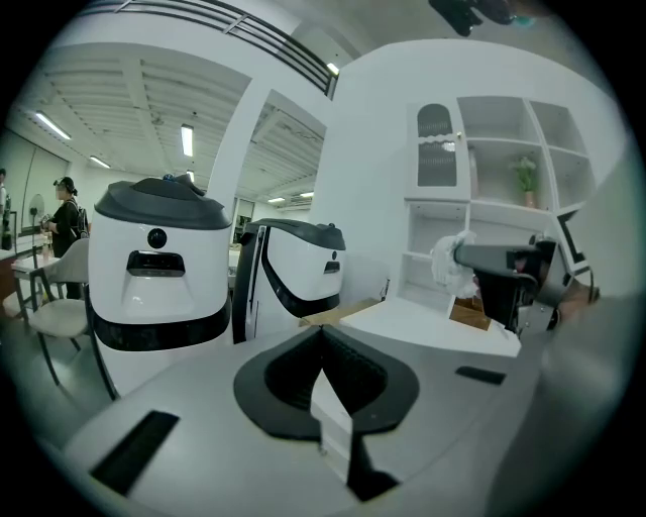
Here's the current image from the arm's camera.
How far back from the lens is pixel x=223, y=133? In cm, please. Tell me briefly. Estimated at 190.8 cm.
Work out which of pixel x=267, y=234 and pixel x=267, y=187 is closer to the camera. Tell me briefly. Should be pixel x=267, y=234.
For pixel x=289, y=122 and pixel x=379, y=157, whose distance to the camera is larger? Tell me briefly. Pixel x=289, y=122, it's more distant.
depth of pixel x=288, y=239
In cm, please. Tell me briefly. Depth: 74.8 cm.
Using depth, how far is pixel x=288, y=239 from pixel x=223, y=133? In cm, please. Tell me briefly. Approximately 273.2 cm.
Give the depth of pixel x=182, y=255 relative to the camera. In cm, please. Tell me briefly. Roughly 35.2 cm.
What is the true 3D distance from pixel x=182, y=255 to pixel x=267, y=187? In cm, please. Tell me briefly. Around 447.1 cm, point to point.
